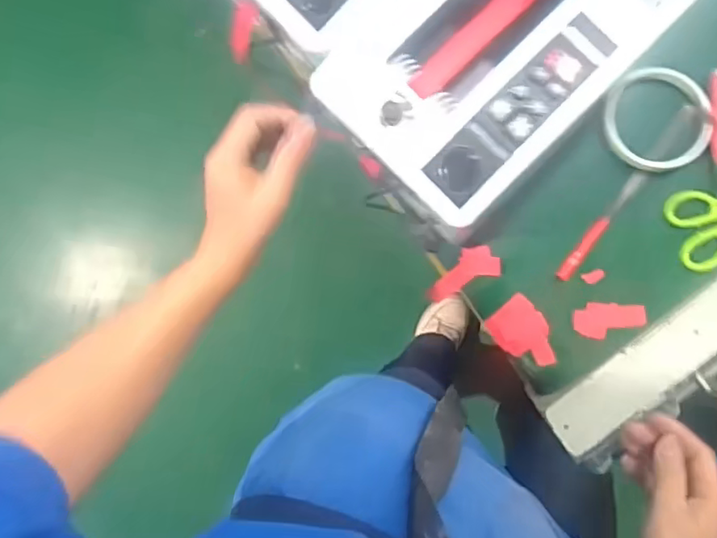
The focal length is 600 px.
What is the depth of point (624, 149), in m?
0.48
